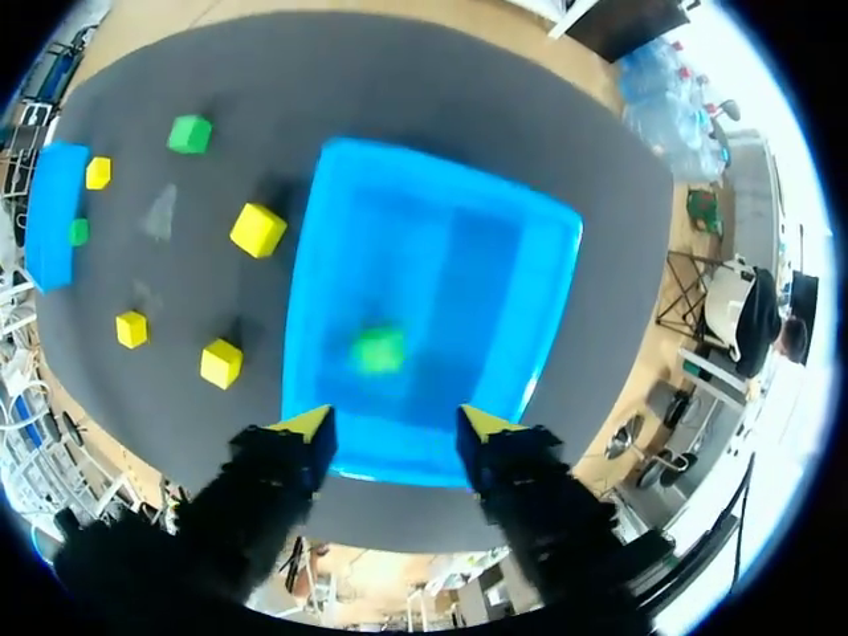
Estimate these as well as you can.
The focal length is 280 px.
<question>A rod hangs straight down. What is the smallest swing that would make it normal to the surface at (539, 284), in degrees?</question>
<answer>87 degrees.</answer>
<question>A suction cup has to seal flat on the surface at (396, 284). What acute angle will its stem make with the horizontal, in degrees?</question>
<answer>89 degrees.</answer>
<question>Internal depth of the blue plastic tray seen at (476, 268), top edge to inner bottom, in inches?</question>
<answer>2.8 inches.</answer>
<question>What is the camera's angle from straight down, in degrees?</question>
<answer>17 degrees.</answer>
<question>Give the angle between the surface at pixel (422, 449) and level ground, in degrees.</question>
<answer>89 degrees.</answer>
